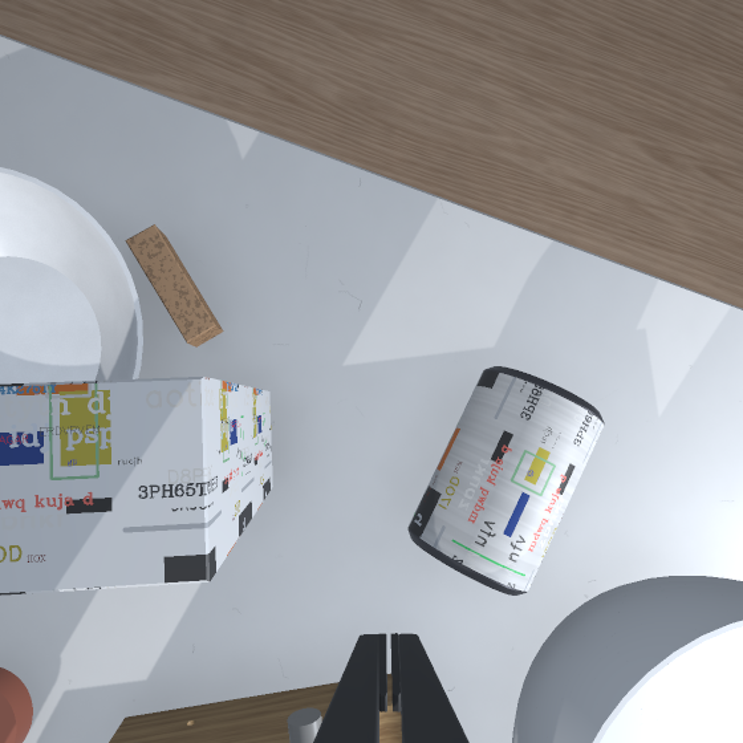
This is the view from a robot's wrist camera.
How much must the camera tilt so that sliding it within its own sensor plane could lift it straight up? 85°.
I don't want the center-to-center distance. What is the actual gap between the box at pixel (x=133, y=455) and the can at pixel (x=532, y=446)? 3 inches.
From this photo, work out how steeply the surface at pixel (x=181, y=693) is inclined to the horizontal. 0°.
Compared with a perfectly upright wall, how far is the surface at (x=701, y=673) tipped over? 90°.
